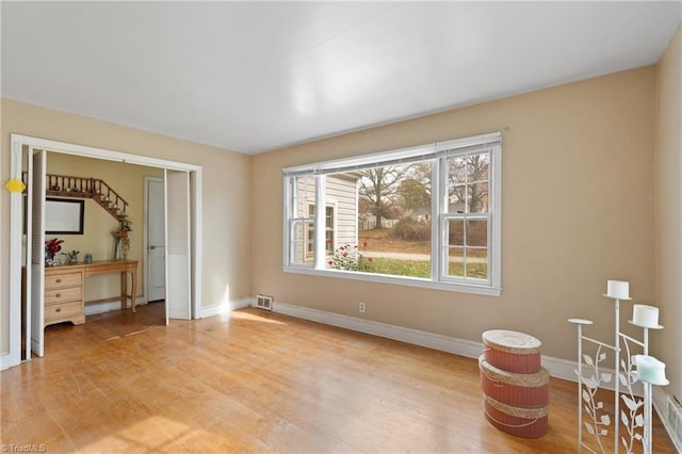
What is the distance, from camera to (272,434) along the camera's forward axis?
210cm

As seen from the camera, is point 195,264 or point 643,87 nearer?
point 643,87

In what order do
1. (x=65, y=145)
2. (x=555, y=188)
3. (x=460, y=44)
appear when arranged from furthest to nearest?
1. (x=65, y=145)
2. (x=555, y=188)
3. (x=460, y=44)

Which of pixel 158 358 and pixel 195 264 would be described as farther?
pixel 195 264

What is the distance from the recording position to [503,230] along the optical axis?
123 inches

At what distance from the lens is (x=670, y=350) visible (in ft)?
7.08

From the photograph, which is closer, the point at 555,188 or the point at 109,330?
the point at 555,188

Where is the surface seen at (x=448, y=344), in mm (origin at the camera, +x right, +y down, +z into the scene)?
(1160, 1275, 3451)

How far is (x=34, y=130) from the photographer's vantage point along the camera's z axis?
10.9ft

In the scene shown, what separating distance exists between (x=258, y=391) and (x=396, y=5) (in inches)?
116

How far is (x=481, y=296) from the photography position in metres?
3.25

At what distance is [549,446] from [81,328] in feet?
17.5

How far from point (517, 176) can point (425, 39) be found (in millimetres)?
1631

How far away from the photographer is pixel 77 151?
142 inches

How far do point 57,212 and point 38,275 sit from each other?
1.78 m

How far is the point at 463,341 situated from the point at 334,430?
71.0 inches

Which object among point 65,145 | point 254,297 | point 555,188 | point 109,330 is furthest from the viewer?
point 254,297

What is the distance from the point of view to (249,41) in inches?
87.2

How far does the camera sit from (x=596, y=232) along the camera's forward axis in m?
2.70

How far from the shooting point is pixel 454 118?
344 centimetres

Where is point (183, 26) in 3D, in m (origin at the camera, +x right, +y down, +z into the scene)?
(-1.01, -1.29, 2.05)

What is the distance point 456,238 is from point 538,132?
4.13ft

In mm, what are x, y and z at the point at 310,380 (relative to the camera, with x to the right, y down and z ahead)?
(-270, 1370, 2836)
